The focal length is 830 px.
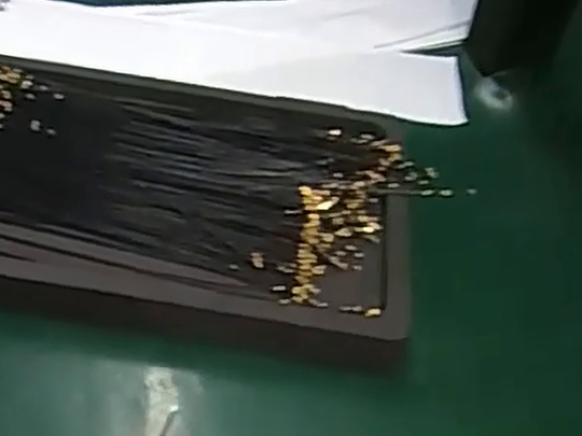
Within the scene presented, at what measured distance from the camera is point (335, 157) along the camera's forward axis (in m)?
0.41

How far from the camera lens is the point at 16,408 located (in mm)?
303

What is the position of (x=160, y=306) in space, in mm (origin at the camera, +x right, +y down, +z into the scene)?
(-52, 35, 322)

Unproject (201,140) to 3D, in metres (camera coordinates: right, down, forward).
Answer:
(-0.044, -0.038, 0.405)

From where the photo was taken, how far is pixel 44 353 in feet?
1.07

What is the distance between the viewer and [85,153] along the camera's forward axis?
15.36 inches

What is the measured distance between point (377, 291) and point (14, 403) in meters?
0.15

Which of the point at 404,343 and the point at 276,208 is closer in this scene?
the point at 404,343

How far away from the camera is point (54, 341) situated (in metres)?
0.33

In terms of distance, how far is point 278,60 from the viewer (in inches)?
19.64

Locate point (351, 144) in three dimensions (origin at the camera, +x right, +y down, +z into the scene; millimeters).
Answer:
(30, -36, 412)

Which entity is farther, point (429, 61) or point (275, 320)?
point (429, 61)

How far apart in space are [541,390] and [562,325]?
50 millimetres

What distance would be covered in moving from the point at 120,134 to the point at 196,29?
0.14m

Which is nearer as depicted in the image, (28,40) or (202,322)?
(202,322)

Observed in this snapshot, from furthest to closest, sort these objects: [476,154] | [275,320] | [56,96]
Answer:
1. [476,154]
2. [56,96]
3. [275,320]

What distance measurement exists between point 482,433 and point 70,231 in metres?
0.34

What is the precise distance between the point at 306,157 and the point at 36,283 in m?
0.15

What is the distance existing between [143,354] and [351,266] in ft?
0.32

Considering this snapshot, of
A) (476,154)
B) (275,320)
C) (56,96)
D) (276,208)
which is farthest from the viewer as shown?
(476,154)

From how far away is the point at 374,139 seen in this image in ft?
1.37

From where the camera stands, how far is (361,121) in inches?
16.90

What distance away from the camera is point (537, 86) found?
48.0 centimetres
